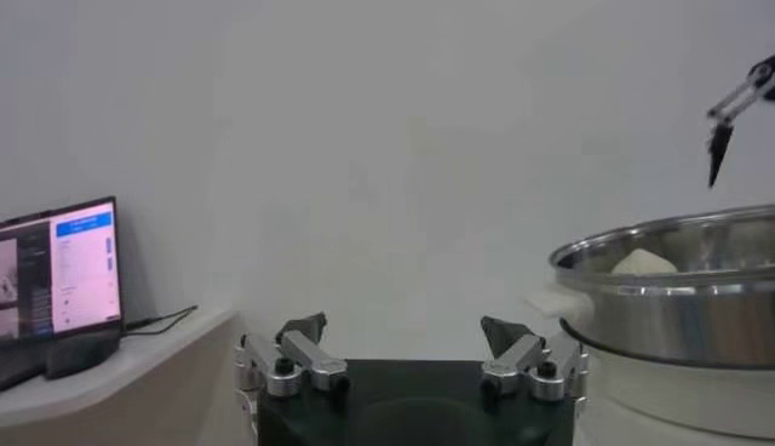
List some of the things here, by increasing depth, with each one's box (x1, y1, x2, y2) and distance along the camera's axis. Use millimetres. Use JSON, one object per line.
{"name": "silver metal steamer pot", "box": [550, 206, 775, 370], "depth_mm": 279}
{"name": "black laptop", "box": [0, 198, 122, 390], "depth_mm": 737}

